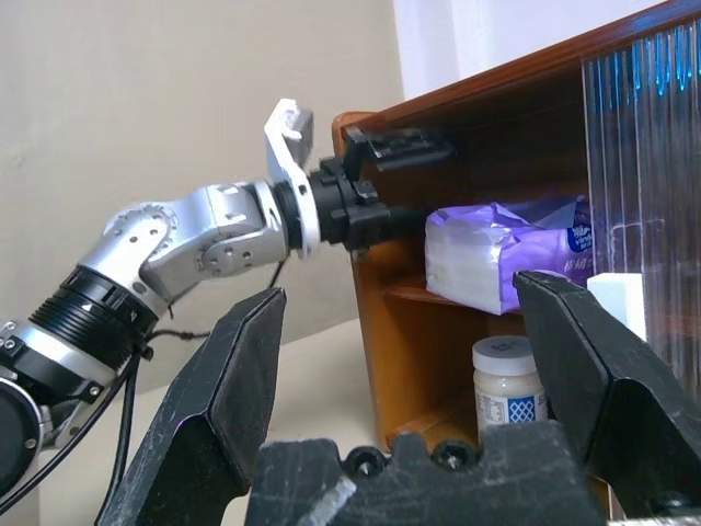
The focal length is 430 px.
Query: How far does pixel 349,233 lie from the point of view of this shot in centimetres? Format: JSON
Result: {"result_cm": 29.5}
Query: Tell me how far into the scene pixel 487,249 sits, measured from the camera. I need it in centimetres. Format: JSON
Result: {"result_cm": 27.8}
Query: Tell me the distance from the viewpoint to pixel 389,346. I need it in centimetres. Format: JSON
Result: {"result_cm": 38.9}
